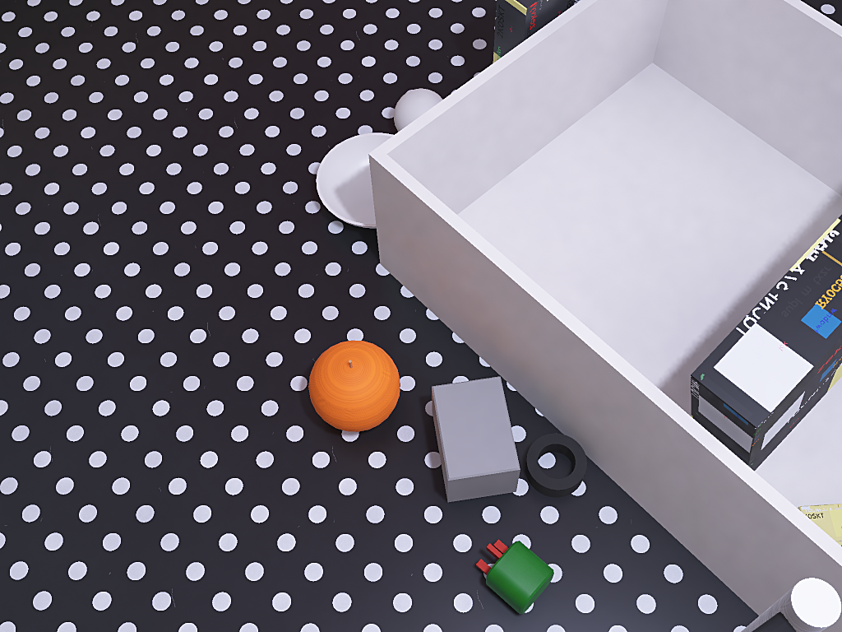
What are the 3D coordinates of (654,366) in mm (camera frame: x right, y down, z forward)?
(213, 46, 911)

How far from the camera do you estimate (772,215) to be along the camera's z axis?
38.99 inches

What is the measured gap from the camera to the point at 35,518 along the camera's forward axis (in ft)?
2.809

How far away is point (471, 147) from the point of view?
926mm

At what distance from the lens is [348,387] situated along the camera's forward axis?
83.3 centimetres

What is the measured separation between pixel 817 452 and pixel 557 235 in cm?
31.1

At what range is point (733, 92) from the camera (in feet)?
3.370

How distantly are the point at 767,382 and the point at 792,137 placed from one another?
0.420 meters

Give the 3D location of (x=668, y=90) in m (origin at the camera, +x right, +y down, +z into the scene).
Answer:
(0.267, -0.243, 1.074)

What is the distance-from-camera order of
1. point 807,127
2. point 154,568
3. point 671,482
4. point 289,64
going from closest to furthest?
point 671,482 → point 154,568 → point 807,127 → point 289,64

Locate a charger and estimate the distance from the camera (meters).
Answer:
(516, 574), 0.784 meters

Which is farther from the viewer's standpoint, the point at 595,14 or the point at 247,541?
the point at 595,14

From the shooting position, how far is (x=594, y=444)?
2.771 feet

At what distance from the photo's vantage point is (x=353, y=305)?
0.953 metres

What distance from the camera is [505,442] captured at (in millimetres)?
821

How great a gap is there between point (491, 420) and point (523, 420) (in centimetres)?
6.8

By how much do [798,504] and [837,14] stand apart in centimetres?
59.5

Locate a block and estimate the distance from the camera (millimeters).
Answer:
(474, 439), 823 millimeters

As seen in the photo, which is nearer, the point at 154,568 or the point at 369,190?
the point at 154,568
